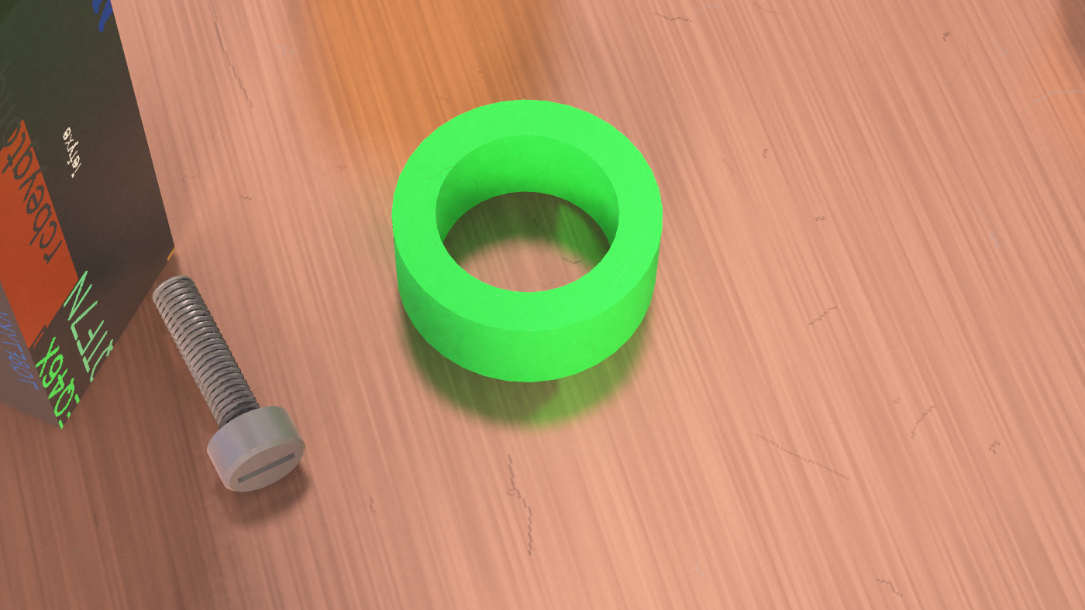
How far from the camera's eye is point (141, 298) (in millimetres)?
388

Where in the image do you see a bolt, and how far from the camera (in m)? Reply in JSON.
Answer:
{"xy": [244, 426], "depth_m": 0.362}

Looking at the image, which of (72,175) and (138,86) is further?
(138,86)

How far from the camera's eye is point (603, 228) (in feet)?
1.305

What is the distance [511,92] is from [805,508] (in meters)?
0.100

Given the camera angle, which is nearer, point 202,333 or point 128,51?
point 202,333

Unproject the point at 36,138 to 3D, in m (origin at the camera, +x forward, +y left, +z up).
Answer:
(0.323, 0.075, 0.025)

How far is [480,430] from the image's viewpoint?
379 millimetres

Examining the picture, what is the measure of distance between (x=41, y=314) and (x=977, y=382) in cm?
16.2

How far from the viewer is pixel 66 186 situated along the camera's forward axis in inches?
13.38

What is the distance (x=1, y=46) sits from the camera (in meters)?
0.302

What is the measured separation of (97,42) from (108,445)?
0.079 meters

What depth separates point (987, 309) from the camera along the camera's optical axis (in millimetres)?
392

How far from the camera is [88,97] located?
335mm

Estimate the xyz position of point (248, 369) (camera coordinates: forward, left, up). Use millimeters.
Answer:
(384, 52, -11)

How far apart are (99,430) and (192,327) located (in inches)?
0.97

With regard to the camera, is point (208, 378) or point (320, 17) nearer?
point (208, 378)

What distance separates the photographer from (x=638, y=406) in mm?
381
